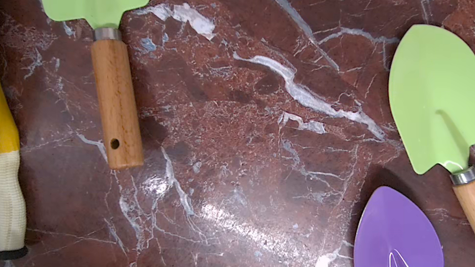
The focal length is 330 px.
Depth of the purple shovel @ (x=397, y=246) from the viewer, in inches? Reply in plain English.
Measured from the camera, the purple shovel @ (x=397, y=246) is 10.3 inches away.

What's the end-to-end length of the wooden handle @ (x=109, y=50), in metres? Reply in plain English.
The longest side of the wooden handle @ (x=109, y=50) is approximately 0.080 metres.

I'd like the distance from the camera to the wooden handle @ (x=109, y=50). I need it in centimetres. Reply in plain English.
The z-distance from the camera to the wooden handle @ (x=109, y=50) is 21.5 centimetres.

